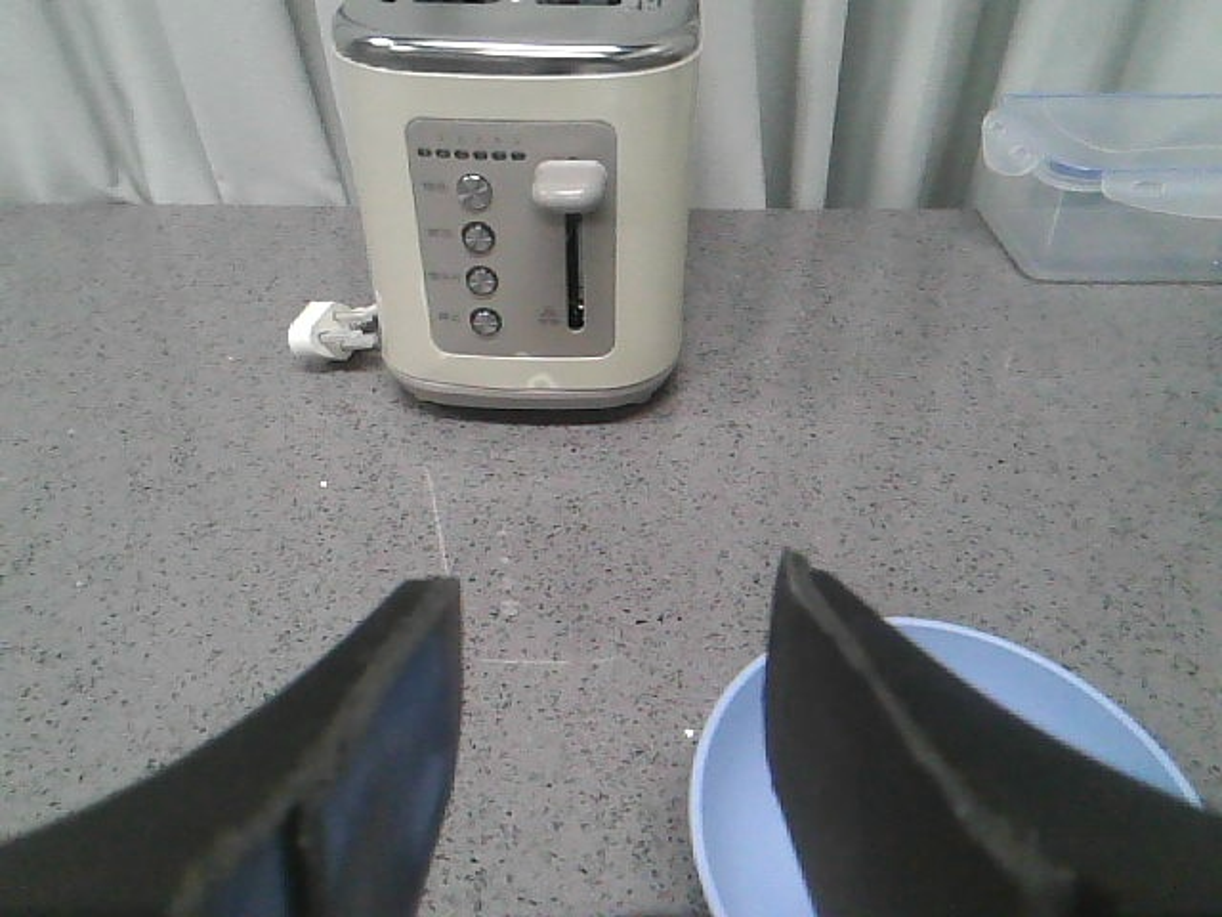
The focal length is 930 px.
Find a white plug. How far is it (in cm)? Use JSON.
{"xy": [329, 329], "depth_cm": 49.3}
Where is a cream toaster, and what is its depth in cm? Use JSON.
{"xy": [520, 128], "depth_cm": 36.6}
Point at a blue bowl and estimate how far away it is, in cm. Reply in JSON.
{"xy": [749, 870], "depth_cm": 27.3}
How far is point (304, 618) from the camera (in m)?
0.369
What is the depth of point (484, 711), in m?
0.336
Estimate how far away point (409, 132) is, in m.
0.372
